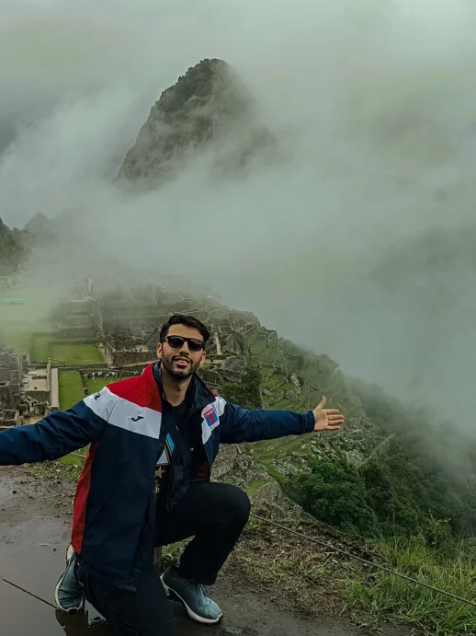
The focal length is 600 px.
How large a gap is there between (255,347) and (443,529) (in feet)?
101

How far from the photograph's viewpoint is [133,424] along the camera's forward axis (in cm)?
301

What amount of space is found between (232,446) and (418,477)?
19.9 metres

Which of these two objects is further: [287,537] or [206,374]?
[206,374]

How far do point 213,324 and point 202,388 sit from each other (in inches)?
1910

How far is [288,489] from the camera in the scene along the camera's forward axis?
76.3 feet

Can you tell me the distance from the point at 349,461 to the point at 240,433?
98.7ft

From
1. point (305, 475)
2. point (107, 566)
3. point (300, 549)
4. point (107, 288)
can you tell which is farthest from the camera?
point (107, 288)

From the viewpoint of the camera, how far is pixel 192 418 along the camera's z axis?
10.9ft

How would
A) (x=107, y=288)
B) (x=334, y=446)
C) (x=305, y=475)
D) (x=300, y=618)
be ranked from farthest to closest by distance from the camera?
(x=107, y=288)
(x=334, y=446)
(x=305, y=475)
(x=300, y=618)

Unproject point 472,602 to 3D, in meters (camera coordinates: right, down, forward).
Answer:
(1.34, 1.62, 3.58)

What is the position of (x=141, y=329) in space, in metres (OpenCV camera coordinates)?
(-7.92, 0.98, 48.39)

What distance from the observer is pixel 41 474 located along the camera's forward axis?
218 inches

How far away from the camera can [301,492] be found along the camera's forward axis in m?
22.8

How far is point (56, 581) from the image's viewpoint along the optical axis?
151 inches

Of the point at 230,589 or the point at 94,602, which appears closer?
the point at 94,602

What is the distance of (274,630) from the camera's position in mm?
3471

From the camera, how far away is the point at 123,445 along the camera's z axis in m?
3.00

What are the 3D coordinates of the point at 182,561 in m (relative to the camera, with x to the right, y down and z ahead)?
(-0.32, 1.40, 3.50)

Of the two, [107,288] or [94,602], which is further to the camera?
[107,288]

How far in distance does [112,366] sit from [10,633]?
34182mm

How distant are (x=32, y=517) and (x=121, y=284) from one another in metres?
62.0

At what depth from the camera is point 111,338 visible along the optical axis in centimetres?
4426
